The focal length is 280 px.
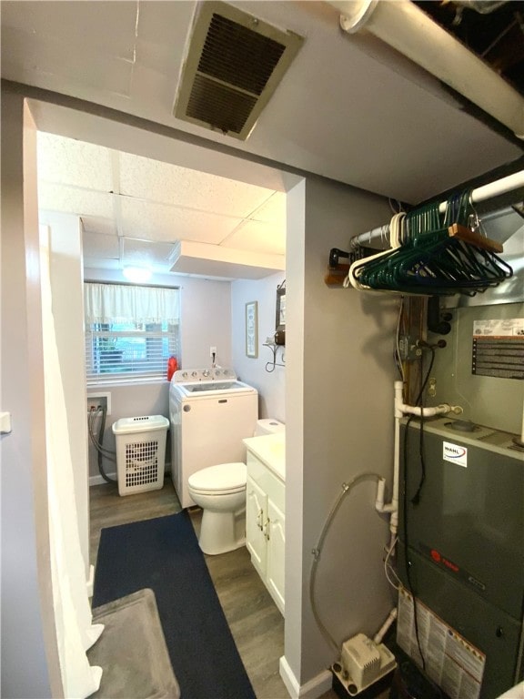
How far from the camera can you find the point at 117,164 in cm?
115

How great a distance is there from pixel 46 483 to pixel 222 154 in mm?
1221

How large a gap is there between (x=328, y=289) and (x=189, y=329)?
2.50 m

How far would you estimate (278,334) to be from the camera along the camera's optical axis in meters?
2.31

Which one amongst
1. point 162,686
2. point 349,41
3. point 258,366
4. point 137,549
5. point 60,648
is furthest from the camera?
point 258,366

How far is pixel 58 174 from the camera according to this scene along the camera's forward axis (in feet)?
3.96

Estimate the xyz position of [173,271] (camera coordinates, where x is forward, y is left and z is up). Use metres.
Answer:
(2.56, 0.81, 0.71)

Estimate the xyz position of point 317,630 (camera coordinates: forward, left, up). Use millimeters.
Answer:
(1181, -231, -1176)

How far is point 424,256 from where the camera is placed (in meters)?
0.81

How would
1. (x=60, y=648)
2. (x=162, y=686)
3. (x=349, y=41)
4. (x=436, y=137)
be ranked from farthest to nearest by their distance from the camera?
(x=162, y=686)
(x=60, y=648)
(x=436, y=137)
(x=349, y=41)

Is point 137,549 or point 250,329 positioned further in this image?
point 250,329

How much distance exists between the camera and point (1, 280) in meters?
0.70

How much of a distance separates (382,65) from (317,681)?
6.93 ft

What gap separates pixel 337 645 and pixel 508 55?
2.10 m

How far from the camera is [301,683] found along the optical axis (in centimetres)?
117

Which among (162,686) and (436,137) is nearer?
(436,137)

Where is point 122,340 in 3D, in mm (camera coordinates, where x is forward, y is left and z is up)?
(3207, 1589, 98)

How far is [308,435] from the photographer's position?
3.61ft

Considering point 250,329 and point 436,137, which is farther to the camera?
point 250,329

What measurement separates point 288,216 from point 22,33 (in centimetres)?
84

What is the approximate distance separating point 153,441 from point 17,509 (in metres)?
2.16

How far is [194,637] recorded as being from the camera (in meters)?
1.44

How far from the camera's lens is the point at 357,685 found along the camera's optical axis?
1148 mm
